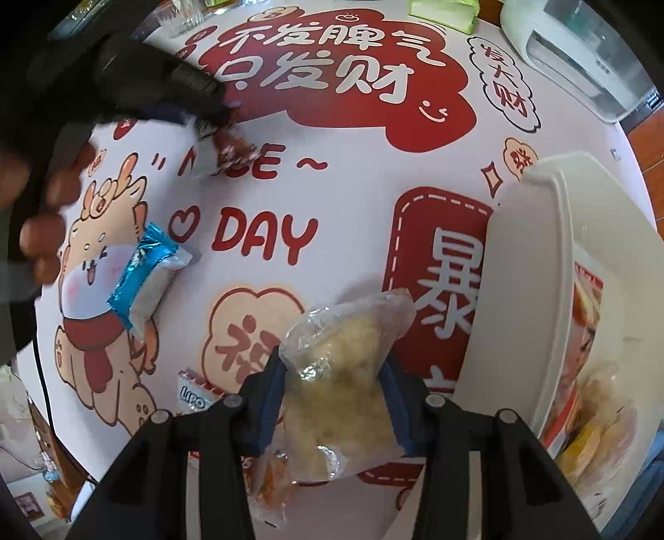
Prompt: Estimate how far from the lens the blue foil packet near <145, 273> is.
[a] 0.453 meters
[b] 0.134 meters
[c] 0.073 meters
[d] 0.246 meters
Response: [b]

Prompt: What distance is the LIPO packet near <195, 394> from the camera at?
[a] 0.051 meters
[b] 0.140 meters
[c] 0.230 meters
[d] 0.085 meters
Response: [b]

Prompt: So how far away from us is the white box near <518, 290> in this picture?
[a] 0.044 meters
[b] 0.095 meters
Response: [b]

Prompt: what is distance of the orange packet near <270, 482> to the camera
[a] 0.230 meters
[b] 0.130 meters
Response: [b]

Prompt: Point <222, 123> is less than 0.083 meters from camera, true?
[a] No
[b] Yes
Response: [a]

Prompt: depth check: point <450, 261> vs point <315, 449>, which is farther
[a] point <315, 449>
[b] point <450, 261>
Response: [b]

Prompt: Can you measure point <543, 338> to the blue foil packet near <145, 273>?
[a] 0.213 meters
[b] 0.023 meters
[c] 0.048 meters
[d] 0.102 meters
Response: [a]

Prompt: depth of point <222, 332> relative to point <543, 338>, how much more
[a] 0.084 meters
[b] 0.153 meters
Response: [a]

